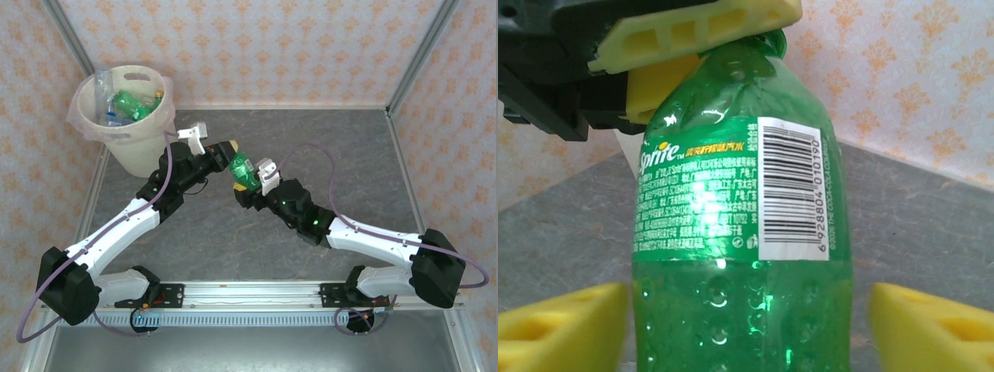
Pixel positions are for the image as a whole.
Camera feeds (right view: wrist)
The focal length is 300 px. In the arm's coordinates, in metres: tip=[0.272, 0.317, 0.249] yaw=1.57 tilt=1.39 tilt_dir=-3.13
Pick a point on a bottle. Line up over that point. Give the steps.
Bottle: pixel (739, 233)
Spot straight below the gripper: (750, 297)
Error right in the picture ≈ 0.000 m
Error up in the picture ≈ -0.007 m (measured parallel to the ground, though from here the point appears above the landing spot)
Picture right, in the arm's axes = (cos(yaw), sin(yaw)) = (cos(1.57), sin(1.57)) = (0.001, 1.000)
Picture up, in the arm's axes = (-sin(yaw), cos(yaw)) = (-1.000, 0.001)
Move = error right · picture right + error up · picture up = 0.000 · (0.001, 1.000) + (-0.007) · (-1.000, 0.001) = (0.007, 0.000) m
Target = tip + move = (0.272, 0.317) + (0.007, 0.000) = (0.279, 0.317) m
Length of the move = √(0.007² + 0.000²) = 0.007 m
Lined up before moving (within 0.02 m)? 0.007 < 0.02, so yes
